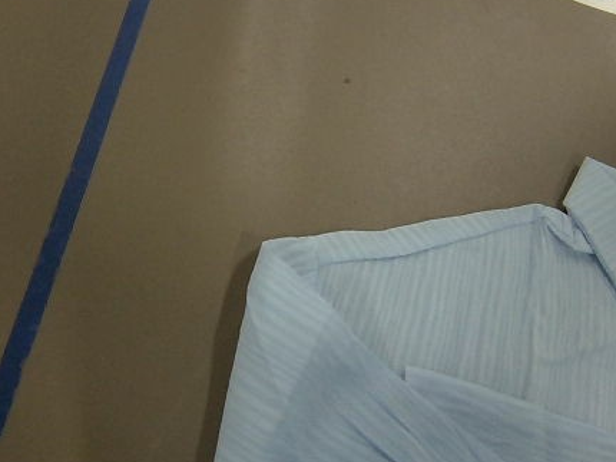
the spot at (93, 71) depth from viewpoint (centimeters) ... 32.0
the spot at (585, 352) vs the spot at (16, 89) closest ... spot at (16, 89)
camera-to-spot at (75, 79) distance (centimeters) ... 31.5
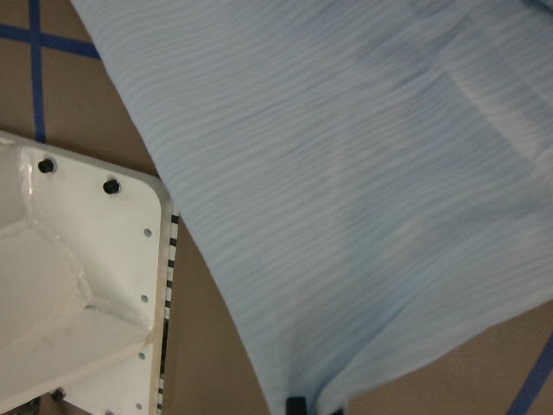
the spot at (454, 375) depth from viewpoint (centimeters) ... 26.3
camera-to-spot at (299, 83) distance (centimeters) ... 23.7
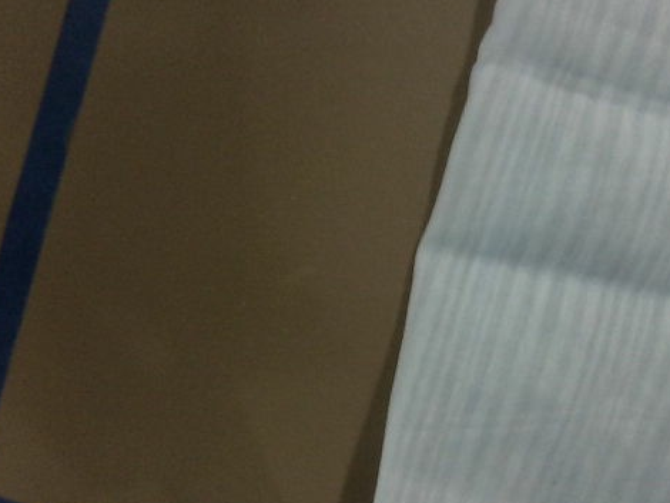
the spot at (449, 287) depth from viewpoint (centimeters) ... 14.8
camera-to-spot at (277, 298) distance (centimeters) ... 15.4
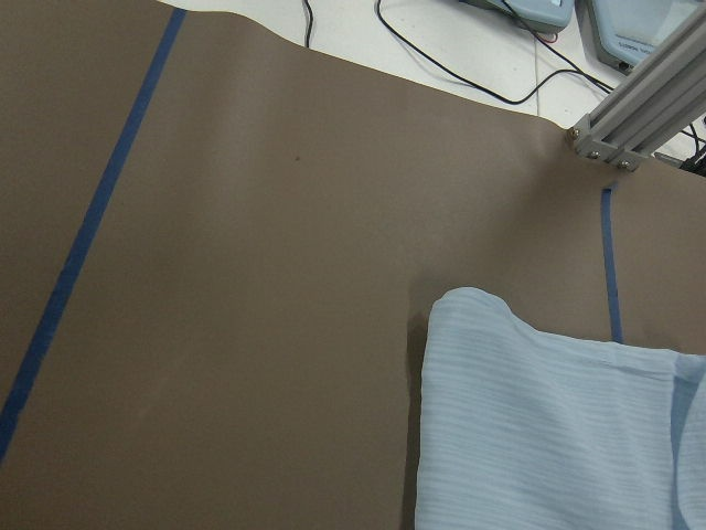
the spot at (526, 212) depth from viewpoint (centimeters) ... 43.2
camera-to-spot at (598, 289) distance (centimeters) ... 41.9
